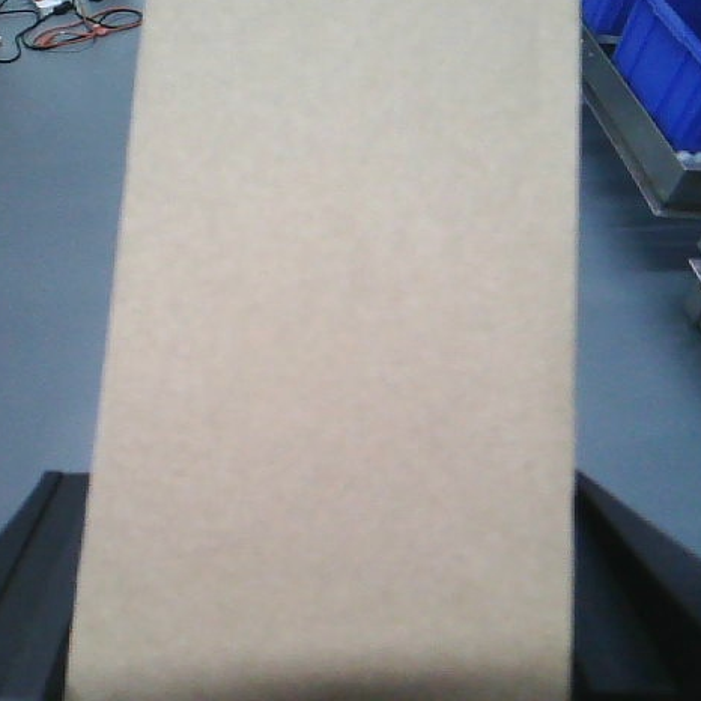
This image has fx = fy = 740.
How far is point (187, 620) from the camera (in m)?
0.07
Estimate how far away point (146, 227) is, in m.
0.08
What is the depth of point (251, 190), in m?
0.08
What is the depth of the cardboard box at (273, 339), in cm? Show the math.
Physical size ≈ 4.9 cm
Edges: (109, 337), (574, 343)
Size in pixels = sqrt((574 - 109)^2 + (343 - 337)^2) = 465 px
Depth = focal length * physical size / size in pixels = 740 * 4.9 / 465 = 7.8 cm
